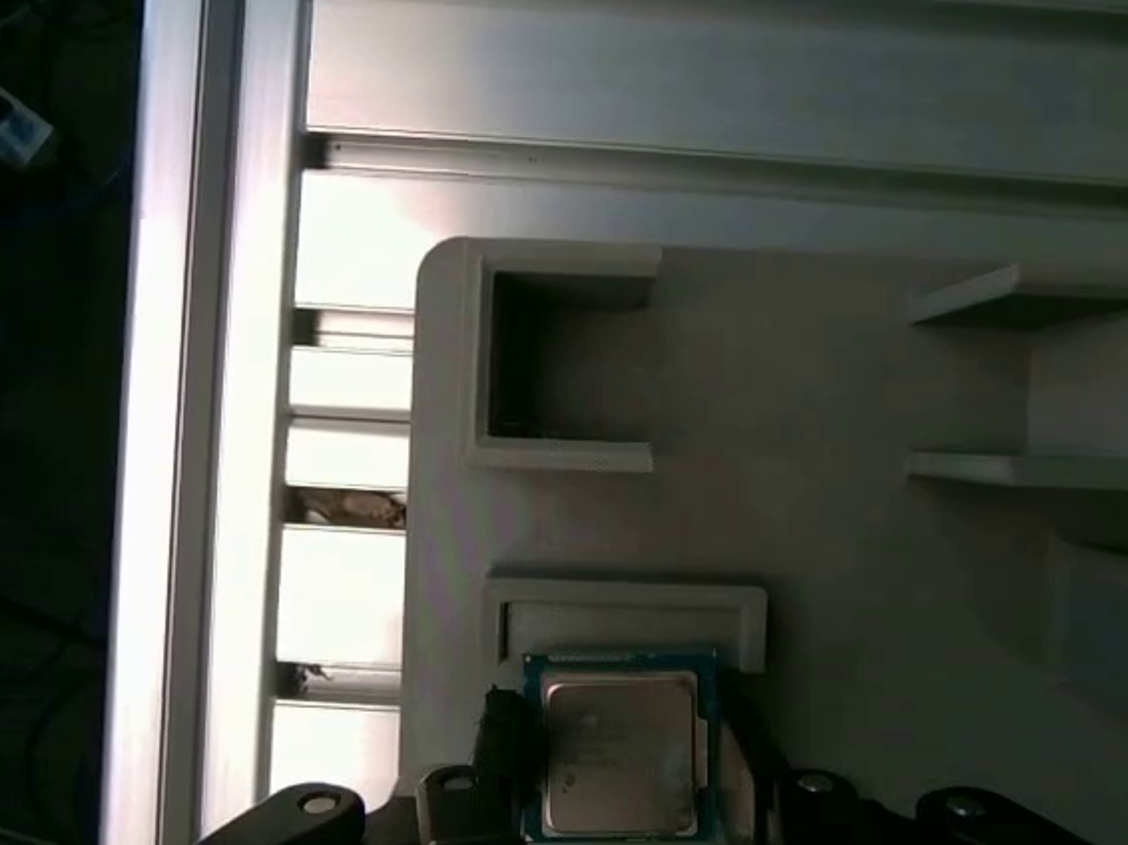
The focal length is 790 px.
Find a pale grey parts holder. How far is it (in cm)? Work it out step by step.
Pixel: (1111, 339)
Endpoints: (1050, 487), (1057, 272)
Size in pixels = √((1057 − 1050)² + (487 − 272)²) = 215 px
True size ≈ 3.7 cm
Distance from the camera = focal length × true size ÷ size in pixels = 790 × 3.7 ÷ 215 = 13.6 cm
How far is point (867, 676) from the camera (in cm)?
17.0
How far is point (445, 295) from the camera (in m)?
0.168
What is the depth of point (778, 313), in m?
0.169
